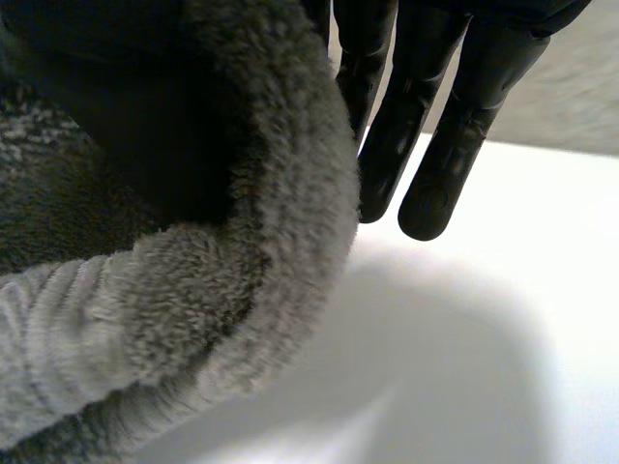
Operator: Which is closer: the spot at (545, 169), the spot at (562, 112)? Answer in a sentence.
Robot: Checking the spot at (545, 169) against the spot at (562, 112), the one with less depth is the spot at (545, 169).
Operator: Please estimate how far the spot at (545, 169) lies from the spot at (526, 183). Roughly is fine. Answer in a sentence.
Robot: Measured point to point, the spot at (545, 169) and the spot at (526, 183) are 72 mm apart.
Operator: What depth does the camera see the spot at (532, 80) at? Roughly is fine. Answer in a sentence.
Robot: The camera sees the spot at (532, 80) at a depth of 484 mm.
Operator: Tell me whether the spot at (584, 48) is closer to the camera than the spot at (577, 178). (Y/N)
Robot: N
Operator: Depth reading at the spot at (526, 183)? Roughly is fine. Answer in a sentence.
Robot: The spot at (526, 183) lies at roughly 349 mm from the camera.
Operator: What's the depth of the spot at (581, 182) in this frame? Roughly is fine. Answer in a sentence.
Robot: Looking through the camera, the spot at (581, 182) is about 354 mm away.
